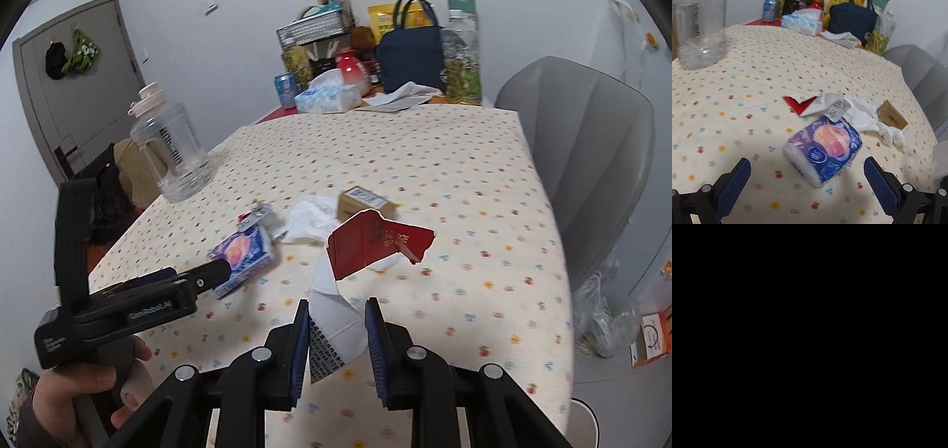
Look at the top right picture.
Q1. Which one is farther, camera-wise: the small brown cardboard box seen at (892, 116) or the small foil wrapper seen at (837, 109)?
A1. small brown cardboard box

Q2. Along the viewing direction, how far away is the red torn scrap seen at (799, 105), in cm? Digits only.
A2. 19

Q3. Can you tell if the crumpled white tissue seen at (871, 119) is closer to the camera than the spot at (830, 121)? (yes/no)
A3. No

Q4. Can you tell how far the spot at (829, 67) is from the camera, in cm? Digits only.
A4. 31

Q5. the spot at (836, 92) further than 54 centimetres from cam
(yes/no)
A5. No

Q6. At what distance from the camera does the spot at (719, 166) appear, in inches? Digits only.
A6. 4

